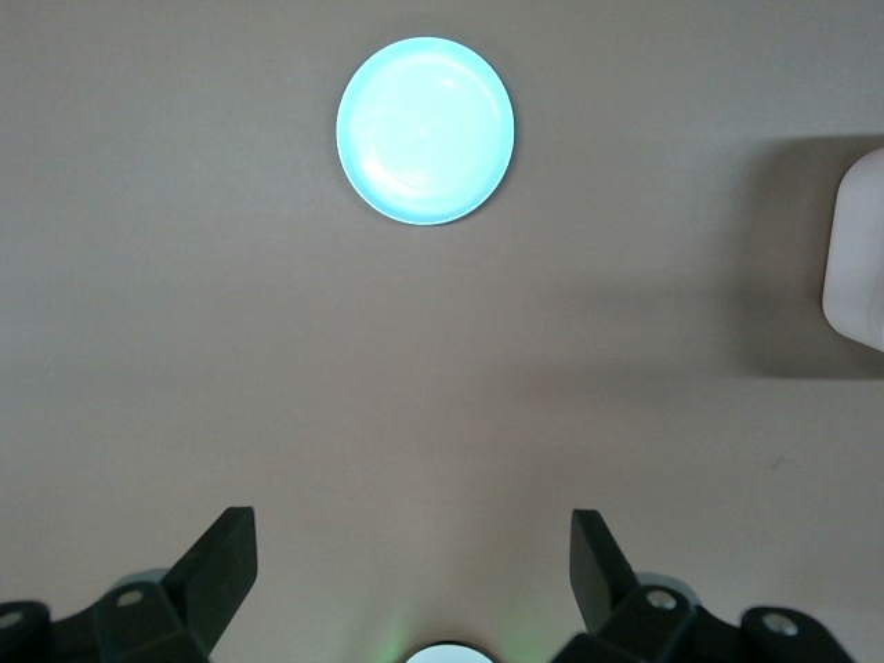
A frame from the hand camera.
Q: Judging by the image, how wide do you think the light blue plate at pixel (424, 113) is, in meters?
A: 0.184 m
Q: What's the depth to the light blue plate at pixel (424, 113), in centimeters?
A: 55.8 cm
